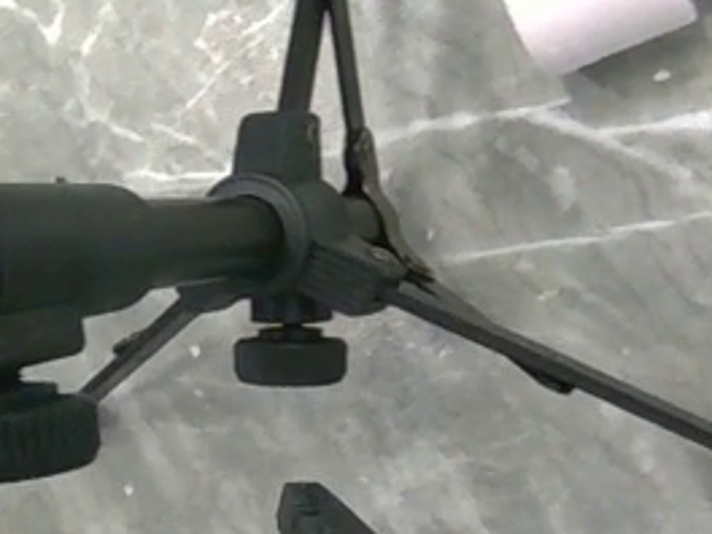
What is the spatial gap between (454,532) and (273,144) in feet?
0.37

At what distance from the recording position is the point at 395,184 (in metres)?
0.28

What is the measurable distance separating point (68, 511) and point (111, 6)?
0.14m

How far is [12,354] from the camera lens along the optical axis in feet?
0.44

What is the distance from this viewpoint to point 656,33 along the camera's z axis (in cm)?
23.7

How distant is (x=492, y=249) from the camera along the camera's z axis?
0.27m

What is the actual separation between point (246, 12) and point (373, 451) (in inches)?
4.35

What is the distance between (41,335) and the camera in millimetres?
138

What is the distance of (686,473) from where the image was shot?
10.24 inches

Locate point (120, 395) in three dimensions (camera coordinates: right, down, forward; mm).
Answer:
(-64, 34, 309)

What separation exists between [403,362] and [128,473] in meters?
0.08

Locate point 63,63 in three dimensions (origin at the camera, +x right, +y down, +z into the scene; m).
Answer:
(-0.079, -0.055, 0.309)

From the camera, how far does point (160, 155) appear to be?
300 millimetres

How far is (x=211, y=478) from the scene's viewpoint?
11.82 inches

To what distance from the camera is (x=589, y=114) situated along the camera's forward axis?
263mm

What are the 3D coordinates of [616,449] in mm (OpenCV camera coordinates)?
(55, 40, 265)

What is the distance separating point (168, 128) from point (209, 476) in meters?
0.09

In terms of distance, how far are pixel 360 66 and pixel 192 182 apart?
0.05 metres
